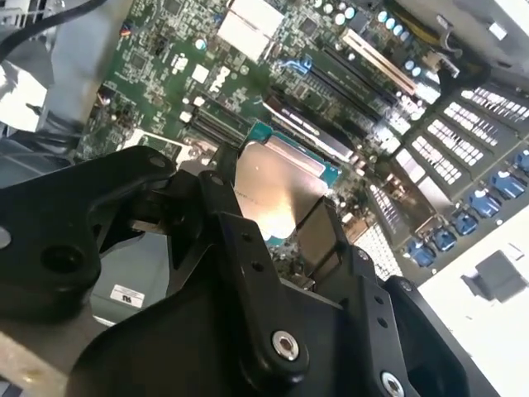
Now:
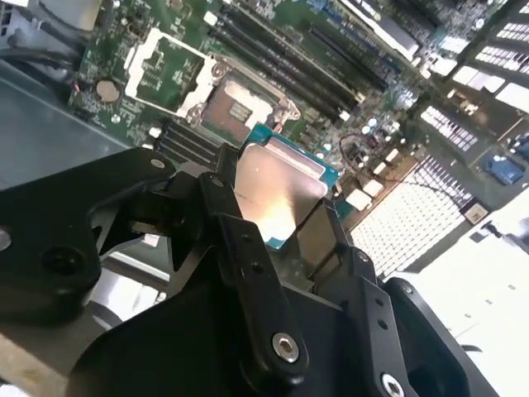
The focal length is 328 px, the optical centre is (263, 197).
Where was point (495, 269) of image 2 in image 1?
[452, 302]
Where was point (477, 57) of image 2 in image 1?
[413, 144]
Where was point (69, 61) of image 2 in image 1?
[67, 140]
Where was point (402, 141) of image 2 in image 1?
[356, 206]
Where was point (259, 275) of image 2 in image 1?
on the gripper
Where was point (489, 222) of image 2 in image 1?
hidden
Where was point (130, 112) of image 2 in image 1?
hidden
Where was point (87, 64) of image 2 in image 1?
[82, 145]
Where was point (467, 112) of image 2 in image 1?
[397, 199]
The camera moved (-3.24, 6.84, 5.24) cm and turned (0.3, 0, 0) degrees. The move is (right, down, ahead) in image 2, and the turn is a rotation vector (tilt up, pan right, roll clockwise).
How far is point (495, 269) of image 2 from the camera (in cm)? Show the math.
Same point in image 1: (452, 302)
Lens distortion: small
Corrected for the turn = (452, 302) rotated by (-0.3, 0, 0) degrees = (452, 304)
Shift in x = 452 - 495 = -43 px
Pixels from centre = 452 - 263 = 189 px
Depth = (focal length * move right - pixels from centre * move ahead) / shift = (328 * (-3.24) - 189 * 5.24) / (-43) = (-1062.72 - 990.36) / (-43) = -2053.08 / (-43) = 47.7 cm
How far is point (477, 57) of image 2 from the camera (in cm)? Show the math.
Same point in image 1: (413, 144)
Lens distortion: small
Corrected for the turn = (413, 144) rotated by (-0.3, 0, 0) degrees = (413, 146)
Shift in y = 146 - 57 = 89 px
Pixels from centre = 146 - 197 = -51 px
Depth = (focal length * move down - pixels from centre * move ahead) / shift = (328 * 6.84 - (-51) * 5.24) / 89 = (2243.52 - (-267.24)) / 89 = 2510.76 / 89 = 28.2 cm
